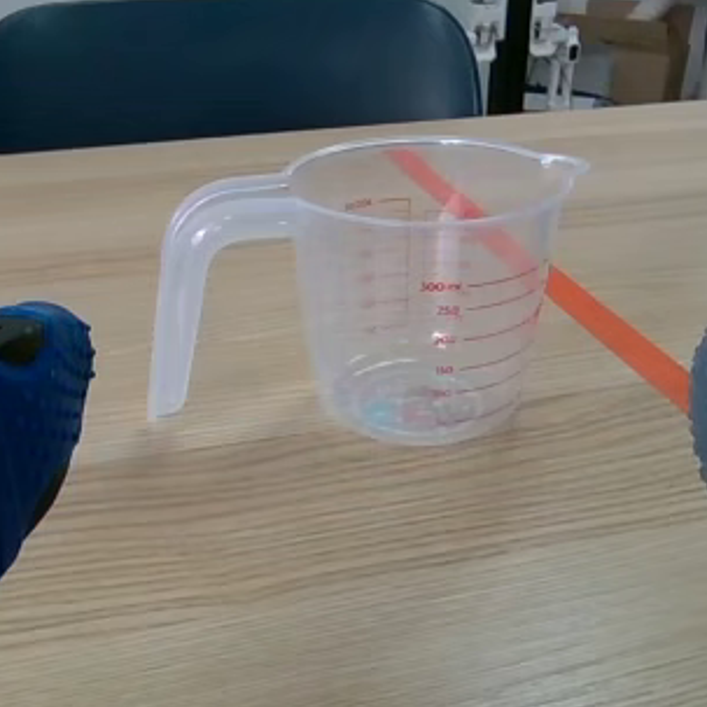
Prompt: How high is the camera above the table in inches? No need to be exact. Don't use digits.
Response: Seven inches

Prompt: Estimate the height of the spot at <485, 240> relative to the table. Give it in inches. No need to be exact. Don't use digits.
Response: Three inches

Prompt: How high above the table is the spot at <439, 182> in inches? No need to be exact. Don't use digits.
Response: Three inches

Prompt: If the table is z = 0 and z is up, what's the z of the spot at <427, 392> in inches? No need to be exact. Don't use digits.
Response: One inch

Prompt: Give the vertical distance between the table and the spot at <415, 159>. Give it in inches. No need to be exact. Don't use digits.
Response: Three inches

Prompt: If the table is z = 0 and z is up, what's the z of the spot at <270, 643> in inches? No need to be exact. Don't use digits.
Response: Zero inches

